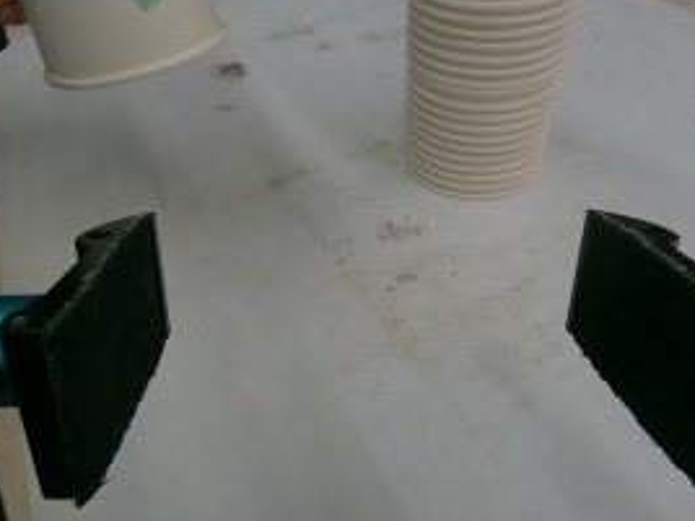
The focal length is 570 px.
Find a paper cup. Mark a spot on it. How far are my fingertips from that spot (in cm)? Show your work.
Where the fingertips would meet: pixel (368, 309), depth ~ 11.2 cm
Paper cup: pixel (123, 19), depth ~ 18.2 cm
Forward = object depth - fingertip depth = 18.2 - 11.2 = 7.0 cm
Right of the fingertips ~ -7.4 cm
Down from the fingertips ~ -9.0 cm
Straight-line distance = sqrt(forward**2 + right**2 + down**2) = sqrt(7.0**2 + (-7.4)**2 + (-9.0)**2) = 13.6 cm
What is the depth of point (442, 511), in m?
0.17
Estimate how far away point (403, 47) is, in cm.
41.3
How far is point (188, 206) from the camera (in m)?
0.29
